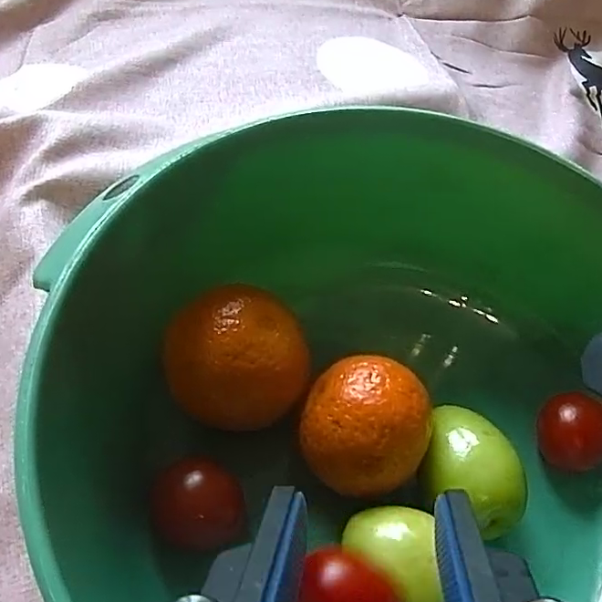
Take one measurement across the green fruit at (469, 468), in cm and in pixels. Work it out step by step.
Actual size ≈ 3.6 cm
Edges: (430, 442), (525, 505)
Size in pixels = √((525 - 430)² + (505 - 442)²) = 114 px
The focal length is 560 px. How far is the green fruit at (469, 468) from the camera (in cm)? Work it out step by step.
Distance from the camera = focal length · actual size / size in pixels = 560 · 3.6 / 114 = 17.7 cm
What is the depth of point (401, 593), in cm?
13.8
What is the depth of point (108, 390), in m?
0.133
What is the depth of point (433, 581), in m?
0.142
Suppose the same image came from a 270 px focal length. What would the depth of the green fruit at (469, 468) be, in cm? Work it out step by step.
Distance from the camera = focal length · actual size / size in pixels = 270 · 3.6 / 114 = 8.5 cm
